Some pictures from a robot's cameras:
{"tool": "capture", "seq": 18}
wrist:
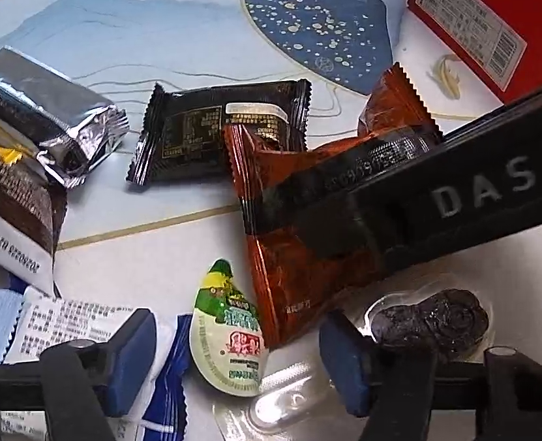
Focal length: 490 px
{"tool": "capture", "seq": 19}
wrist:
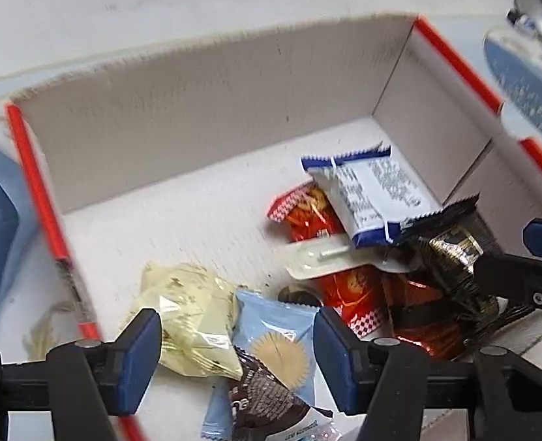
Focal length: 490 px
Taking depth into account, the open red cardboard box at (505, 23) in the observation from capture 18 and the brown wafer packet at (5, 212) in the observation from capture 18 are 28 centimeters apart.
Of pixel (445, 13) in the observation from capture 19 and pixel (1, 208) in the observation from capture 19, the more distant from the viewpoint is pixel (445, 13) in the observation from capture 19.
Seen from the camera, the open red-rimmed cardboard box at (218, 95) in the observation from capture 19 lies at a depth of 29 centimeters.
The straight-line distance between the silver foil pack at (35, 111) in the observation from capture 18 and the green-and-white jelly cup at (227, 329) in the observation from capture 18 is 14 centimeters.
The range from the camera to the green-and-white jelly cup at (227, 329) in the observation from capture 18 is 17 centimeters.
